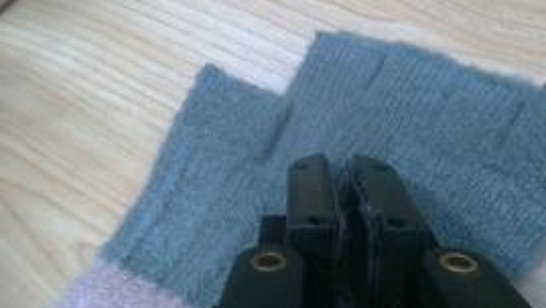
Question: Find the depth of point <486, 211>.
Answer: 98 millimeters

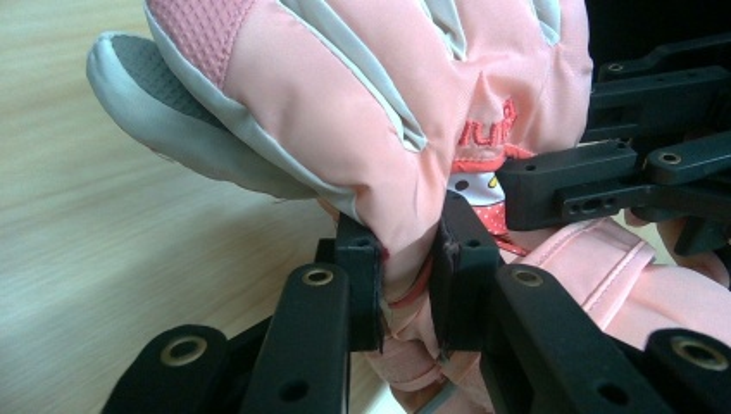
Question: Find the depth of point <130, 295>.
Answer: 168 millimeters

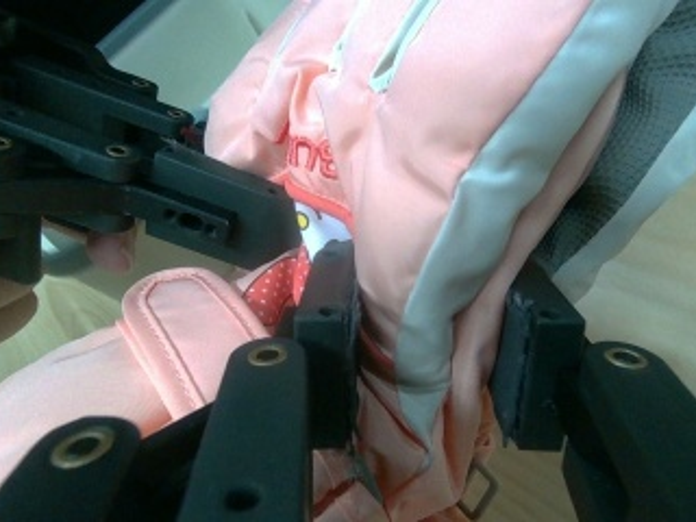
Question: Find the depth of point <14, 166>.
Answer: 97 millimeters

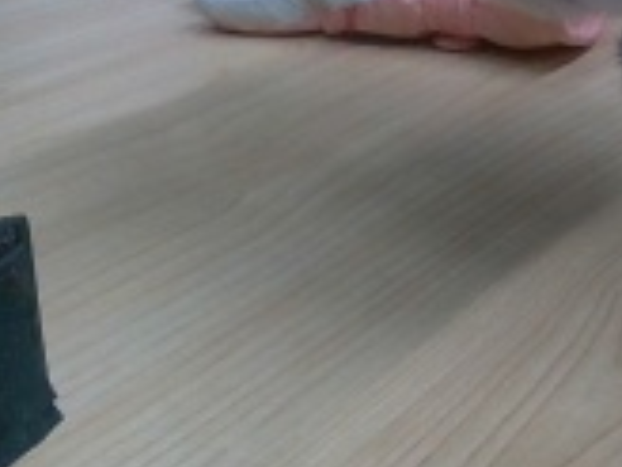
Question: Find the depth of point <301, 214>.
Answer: 258 millimeters

